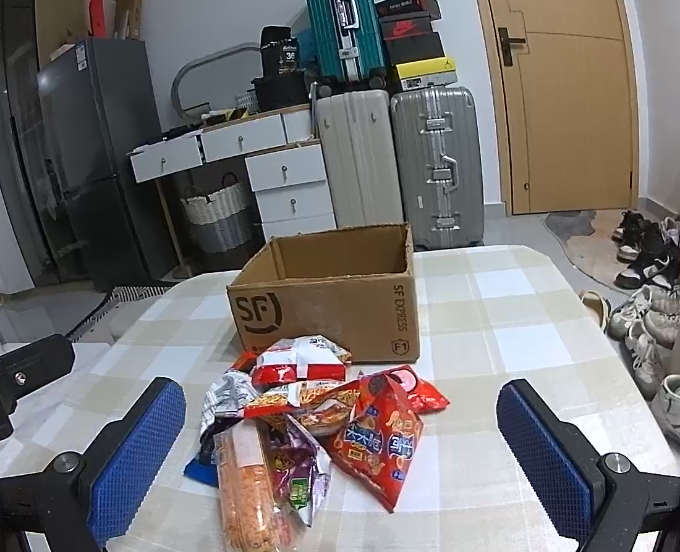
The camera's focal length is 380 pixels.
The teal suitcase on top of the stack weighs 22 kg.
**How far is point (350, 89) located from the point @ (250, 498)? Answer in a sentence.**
The real-world distance between point (350, 89) and the point @ (250, 498) is approximately 1.73 m.

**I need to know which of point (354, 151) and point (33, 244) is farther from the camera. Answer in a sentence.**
Of the two, point (354, 151) and point (33, 244), the farther is point (33, 244).

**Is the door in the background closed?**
Yes, it's closed.

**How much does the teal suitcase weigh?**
The teal suitcase weighs 22 kg.

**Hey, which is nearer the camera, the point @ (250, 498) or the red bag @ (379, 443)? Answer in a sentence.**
From the camera's viewpoint, the closer of the point @ (250, 498) and the red bag @ (379, 443) is the point @ (250, 498).

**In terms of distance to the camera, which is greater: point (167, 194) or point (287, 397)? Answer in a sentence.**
Between point (167, 194) and point (287, 397), the greater distance from the camera belongs to point (167, 194).

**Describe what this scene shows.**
A pile of colourful snack packets sits on a checked tablecloth in front of an open cardboard box, with two blue-padded gripper fingers at the sides. Behind the table are suitcases, a white desk with drawers, a dark fridge and a wooden door. Several shoes lie on the floor to the right.

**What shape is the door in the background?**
A tall rectangle.

